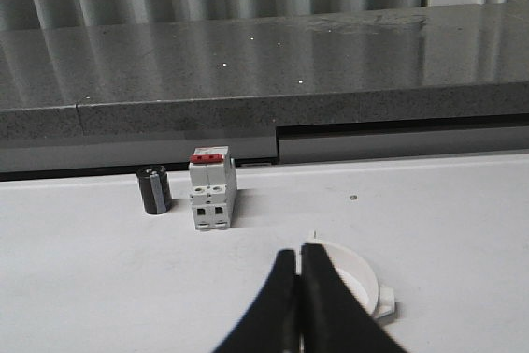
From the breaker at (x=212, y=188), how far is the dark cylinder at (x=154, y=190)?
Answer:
Just about 3 in.
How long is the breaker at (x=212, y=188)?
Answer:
close to 3 in
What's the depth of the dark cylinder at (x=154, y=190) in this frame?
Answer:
Estimated at 19 in.
